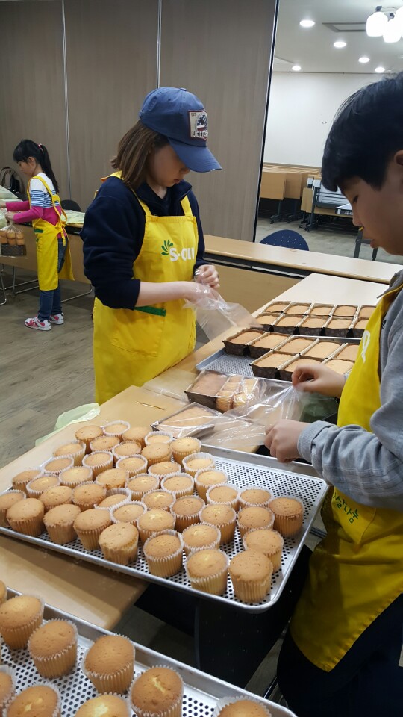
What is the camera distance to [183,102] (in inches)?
61.2

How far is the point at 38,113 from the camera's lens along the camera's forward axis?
22.2 ft

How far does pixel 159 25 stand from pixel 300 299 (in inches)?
175

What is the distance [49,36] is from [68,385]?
202 inches

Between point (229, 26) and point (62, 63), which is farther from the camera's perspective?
point (62, 63)

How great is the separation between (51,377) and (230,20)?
13.6 feet

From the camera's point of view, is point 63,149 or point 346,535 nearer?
point 346,535

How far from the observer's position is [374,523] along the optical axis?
98 cm

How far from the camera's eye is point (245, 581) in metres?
0.86

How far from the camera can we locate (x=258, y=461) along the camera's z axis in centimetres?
129

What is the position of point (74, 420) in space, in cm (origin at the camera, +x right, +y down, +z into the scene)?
(-41, 20, 156)

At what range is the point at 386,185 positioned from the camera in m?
0.75

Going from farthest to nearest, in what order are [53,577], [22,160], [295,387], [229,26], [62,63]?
1. [62,63]
2. [229,26]
3. [22,160]
4. [295,387]
5. [53,577]

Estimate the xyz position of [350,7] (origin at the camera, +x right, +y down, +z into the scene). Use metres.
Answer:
(1.95, -4.58, 6.27)

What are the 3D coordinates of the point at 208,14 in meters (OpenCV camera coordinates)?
(0.08, -3.67, 5.12)

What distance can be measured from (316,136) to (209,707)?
41.7ft

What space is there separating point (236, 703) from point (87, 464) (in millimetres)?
675

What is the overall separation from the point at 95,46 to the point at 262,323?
18.2ft

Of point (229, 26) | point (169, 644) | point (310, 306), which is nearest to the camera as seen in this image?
point (169, 644)

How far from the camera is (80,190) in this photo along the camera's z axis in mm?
6805

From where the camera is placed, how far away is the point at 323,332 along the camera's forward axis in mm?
2088

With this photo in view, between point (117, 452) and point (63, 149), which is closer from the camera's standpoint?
point (117, 452)

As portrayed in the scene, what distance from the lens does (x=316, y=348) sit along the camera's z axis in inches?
75.4
